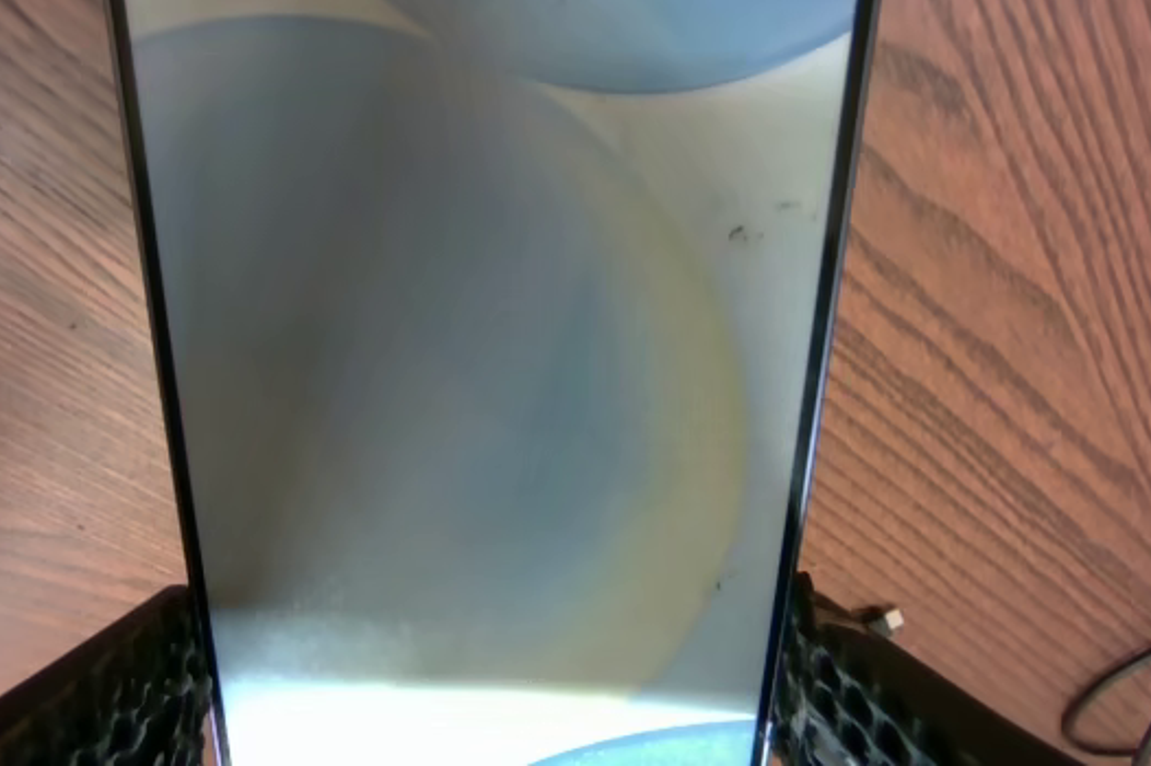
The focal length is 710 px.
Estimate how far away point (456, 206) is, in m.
0.073
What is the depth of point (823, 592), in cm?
28.5
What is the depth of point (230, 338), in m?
0.077
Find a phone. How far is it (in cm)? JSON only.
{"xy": [493, 182], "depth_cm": 7.2}
